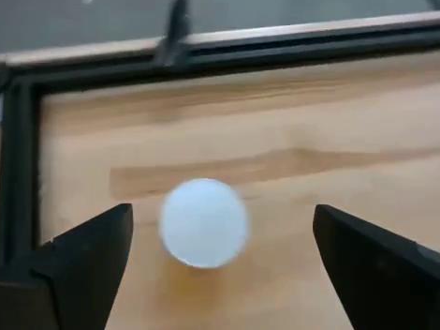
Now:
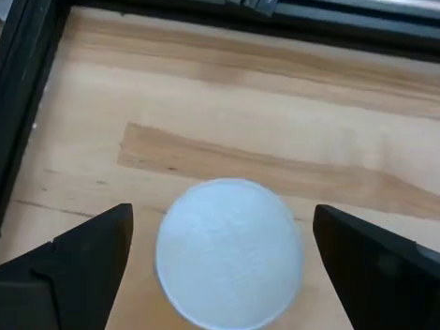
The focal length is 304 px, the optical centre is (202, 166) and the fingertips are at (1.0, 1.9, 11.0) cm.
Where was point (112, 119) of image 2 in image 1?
[98, 170]
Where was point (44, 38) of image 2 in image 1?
[31, 126]
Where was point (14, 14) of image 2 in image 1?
[6, 114]
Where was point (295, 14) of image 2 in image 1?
[206, 61]
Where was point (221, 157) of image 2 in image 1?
[184, 172]
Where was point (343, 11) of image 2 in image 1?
[239, 50]
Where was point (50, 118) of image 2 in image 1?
[52, 183]
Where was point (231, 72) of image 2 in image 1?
[173, 112]
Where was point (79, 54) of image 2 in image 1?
[58, 131]
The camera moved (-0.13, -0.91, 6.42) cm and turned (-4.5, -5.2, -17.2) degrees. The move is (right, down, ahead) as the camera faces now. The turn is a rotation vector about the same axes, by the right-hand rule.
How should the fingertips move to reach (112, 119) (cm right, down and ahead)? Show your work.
In image 1: (98, 170)
Lens distortion: small
Corrected for the turn = (98, 170) rotated by (4.5, 5.2, 17.2) degrees = (134, 120)
Shift in x = 134 − 112 = 22 px
Pixels from centre = 134 − 202 = -68 px
Depth = (focal length × move right − pixels from centre × move ahead) ÷ shift = (304 × (-0.13) − (-68) × 6.42) ÷ 22 = (-39.52 − (-436.56)) ÷ 22 = 397.04 ÷ 22 = 18.0 cm
Right of the camera = (x − centre x) × depth ÷ focal length = (112 − 202) × 18.0 ÷ 304 = -5.3 cm
Down from the camera = (y − centre y) × depth ÷ focal length = (119 − 166) × 18.0 ÷ 304 = -2.8 cm
Offset = (right, down, depth) − fingertips = (-5.3, -2.8, 18.0) − (1.0, 1.9, 11.0) = (-6.3, -4.7, 7.0) cm
Between the fingers? no
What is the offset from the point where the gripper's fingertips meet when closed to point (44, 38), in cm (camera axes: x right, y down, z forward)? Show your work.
In image 1: (31, 126)
Lens distortion: small
Corrected for the turn = (31, 126) rotated by (4.5, 5.2, 17.2) degrees = (85, 60)
Shift in x = 85 − 44 = 41 px
Pixels from centre = 85 − 202 = -117 px
Depth = (focal length × move right − pixels from centre × move ahead) ÷ shift = (304 × (-0.13) − (-117) × 6.42) ÷ 41 = (-39.52 − (-751.14)) ÷ 41 = 711.62 ÷ 41 = 17.4 cm
Right of the camera = (x − centre x) × depth ÷ focal length = (44 − 202) × 17.4 ÷ 304 = -9.0 cm
Down from the camera = (y − centre y) × depth ÷ focal length = (38 − 166) × 17.4 ÷ 304 = -7.3 cm
Offset = (right, down, depth) − fingertips = (-9.0, -7.3, 17.4) − (1.0, 1.9, 11.0) = (-10.0, -9.2, 6.4) cm
Between the fingers? no
